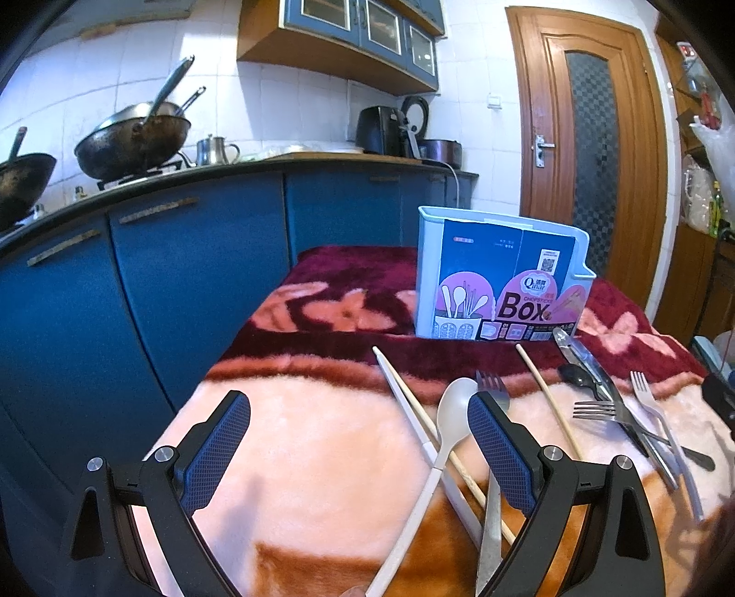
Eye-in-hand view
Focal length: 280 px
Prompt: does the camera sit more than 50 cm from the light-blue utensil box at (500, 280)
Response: No.

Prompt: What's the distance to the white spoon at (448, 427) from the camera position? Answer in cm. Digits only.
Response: 15.8

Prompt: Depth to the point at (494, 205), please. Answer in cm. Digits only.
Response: 138.0

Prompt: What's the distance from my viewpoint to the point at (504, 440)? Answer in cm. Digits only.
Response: 7.6

